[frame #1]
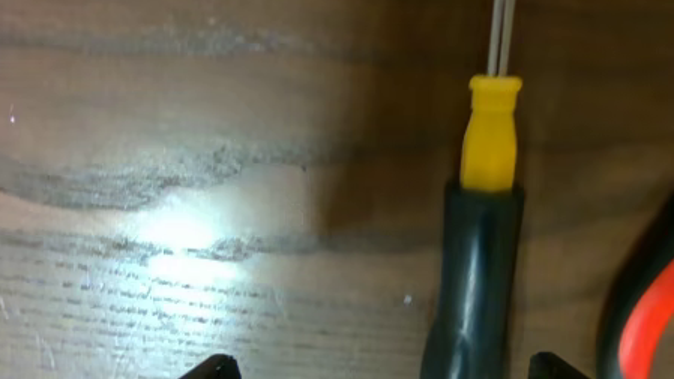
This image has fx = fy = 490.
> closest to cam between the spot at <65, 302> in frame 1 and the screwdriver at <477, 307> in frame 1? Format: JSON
{"value": "screwdriver at <477, 307> in frame 1"}
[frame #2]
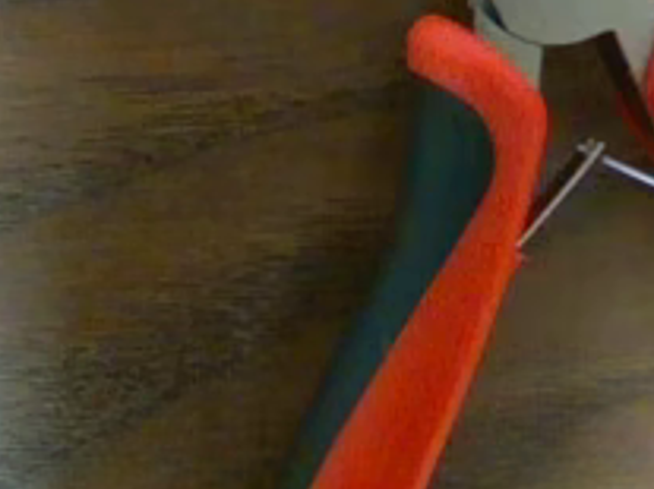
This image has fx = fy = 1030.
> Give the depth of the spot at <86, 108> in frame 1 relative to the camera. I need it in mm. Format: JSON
{"value_mm": 117}
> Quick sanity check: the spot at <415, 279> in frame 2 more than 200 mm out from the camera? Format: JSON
{"value": false}
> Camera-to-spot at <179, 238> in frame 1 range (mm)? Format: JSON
{"value_mm": 127}
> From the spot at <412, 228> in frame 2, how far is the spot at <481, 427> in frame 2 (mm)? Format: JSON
{"value_mm": 22}
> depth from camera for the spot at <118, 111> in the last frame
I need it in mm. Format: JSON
{"value_mm": 87}
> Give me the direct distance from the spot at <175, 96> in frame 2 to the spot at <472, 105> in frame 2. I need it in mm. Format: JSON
{"value_mm": 25}
